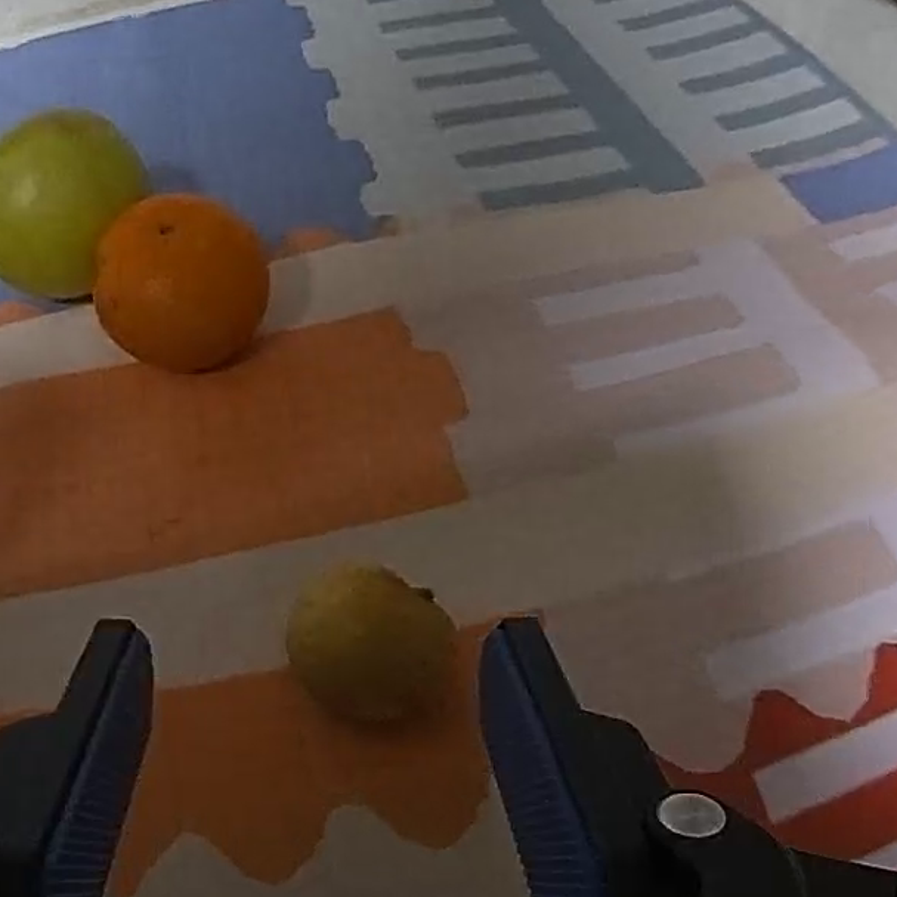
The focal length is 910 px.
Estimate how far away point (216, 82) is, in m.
0.307
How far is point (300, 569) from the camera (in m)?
0.170
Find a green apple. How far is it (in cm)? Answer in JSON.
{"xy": [43, 195], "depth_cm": 20.6}
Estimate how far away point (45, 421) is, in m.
0.204
